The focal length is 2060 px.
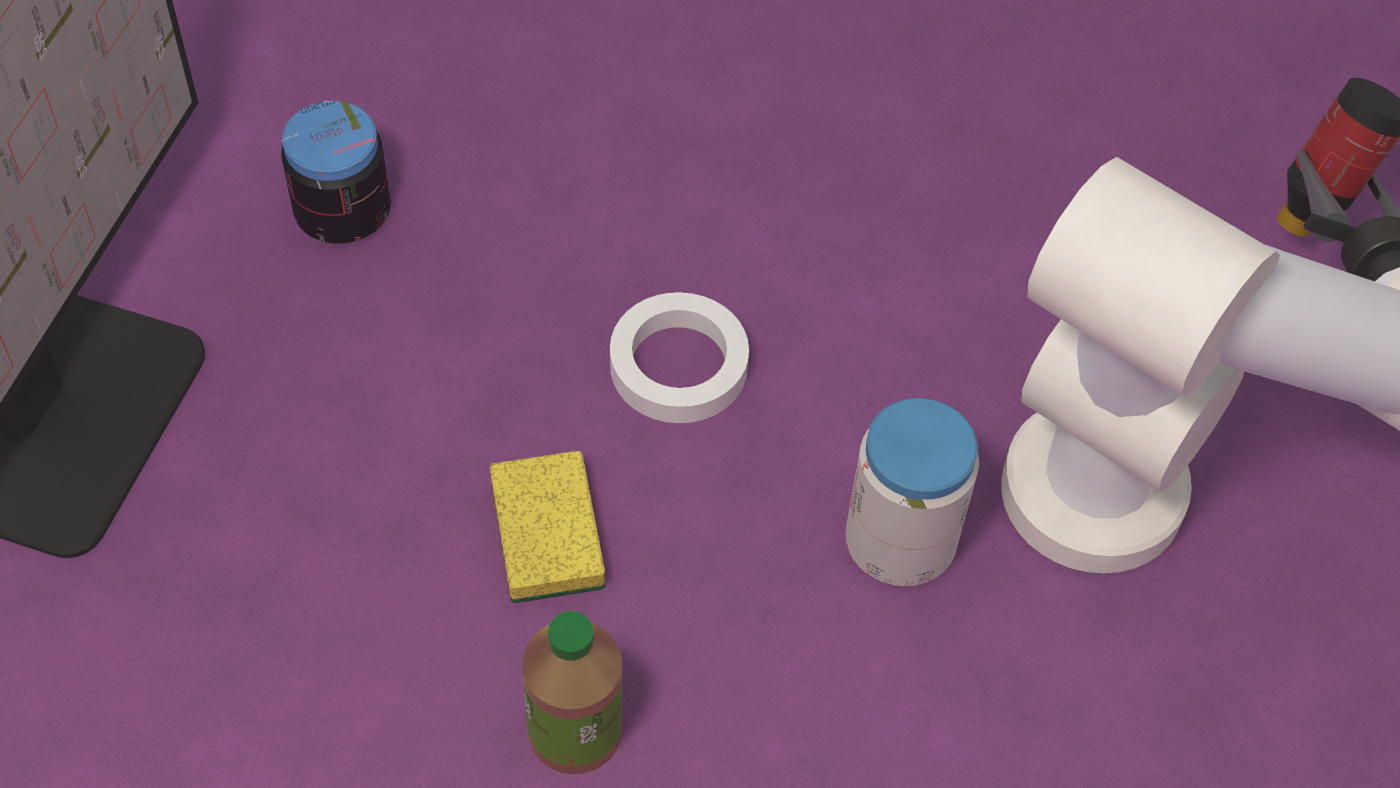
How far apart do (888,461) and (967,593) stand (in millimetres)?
162

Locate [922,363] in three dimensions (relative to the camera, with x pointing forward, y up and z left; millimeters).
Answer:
(1675, 25, -181)

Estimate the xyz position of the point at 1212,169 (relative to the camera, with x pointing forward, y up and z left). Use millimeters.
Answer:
(1799, 196, -448)

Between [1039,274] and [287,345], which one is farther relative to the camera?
[287,345]

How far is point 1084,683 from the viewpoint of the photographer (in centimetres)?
152.0

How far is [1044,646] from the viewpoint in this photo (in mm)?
1536

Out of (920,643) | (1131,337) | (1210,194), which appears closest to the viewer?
(1131,337)

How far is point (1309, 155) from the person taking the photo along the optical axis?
164.9cm

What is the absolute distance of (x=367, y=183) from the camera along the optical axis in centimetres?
167.2

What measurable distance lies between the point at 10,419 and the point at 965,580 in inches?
29.16

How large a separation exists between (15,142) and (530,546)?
46.5 cm

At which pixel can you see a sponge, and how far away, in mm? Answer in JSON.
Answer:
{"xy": [547, 527], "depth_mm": 1548}

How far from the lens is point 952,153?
1.800 meters

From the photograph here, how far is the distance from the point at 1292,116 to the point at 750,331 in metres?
0.546

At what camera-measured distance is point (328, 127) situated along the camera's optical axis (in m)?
1.667

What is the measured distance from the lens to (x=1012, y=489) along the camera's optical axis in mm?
1573

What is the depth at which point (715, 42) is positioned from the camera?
6.115 ft

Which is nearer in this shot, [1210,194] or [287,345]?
[287,345]
